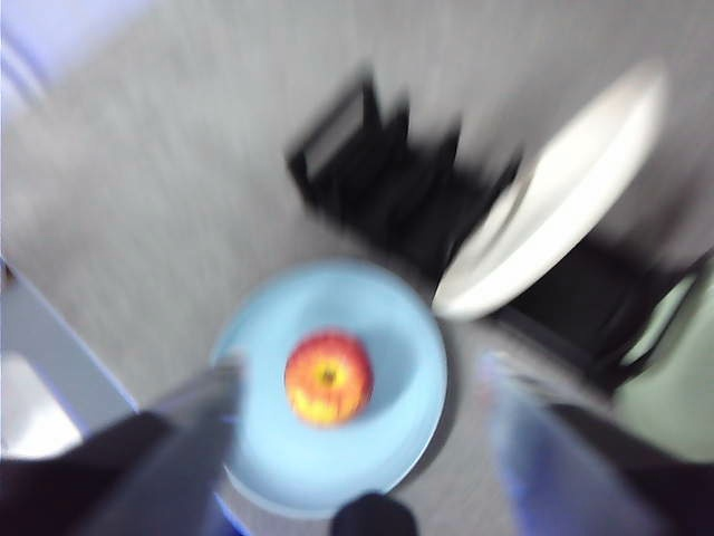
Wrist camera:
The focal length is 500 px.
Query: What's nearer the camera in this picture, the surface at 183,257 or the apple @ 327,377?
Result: apple @ 327,377
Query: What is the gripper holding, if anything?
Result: Nothing
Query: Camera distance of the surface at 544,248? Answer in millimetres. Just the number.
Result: 270
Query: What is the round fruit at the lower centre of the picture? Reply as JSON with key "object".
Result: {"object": "apple"}
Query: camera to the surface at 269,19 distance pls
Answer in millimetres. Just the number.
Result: 653
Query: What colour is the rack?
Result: Black
